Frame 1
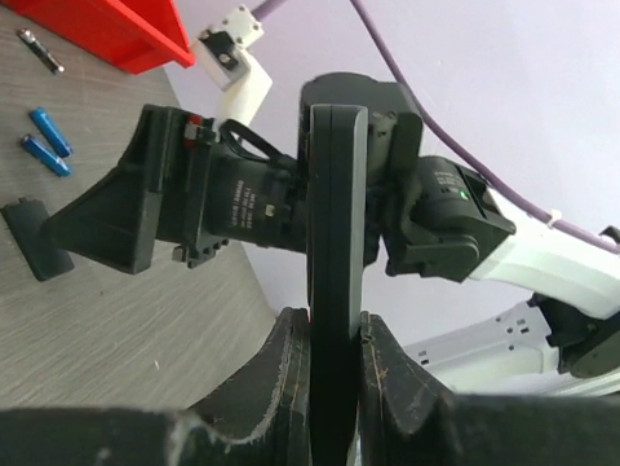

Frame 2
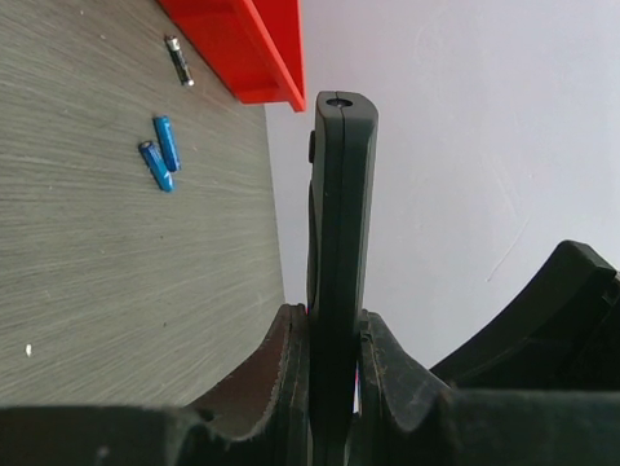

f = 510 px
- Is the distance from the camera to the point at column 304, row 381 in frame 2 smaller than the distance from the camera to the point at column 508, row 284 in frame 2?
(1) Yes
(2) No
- (1)
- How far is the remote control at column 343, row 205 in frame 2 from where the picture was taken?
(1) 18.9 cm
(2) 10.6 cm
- (2)
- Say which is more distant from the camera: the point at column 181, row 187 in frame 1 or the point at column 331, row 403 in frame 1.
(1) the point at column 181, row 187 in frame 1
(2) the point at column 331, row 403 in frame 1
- (1)
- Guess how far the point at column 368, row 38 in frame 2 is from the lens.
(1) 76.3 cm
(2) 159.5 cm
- (1)
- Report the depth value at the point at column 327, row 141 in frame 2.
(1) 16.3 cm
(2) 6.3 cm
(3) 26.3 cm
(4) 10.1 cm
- (4)
